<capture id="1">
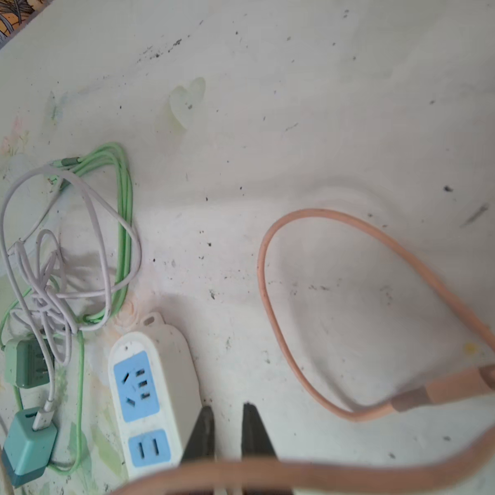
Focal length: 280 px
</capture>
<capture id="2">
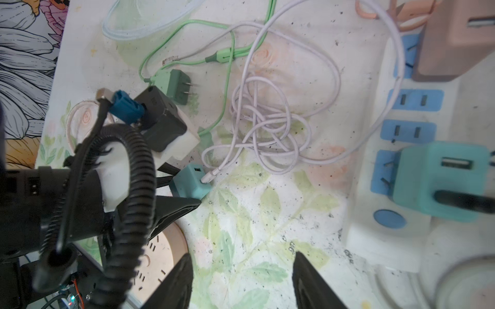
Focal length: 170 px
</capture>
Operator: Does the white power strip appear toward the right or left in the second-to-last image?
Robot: left
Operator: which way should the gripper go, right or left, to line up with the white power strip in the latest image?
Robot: right
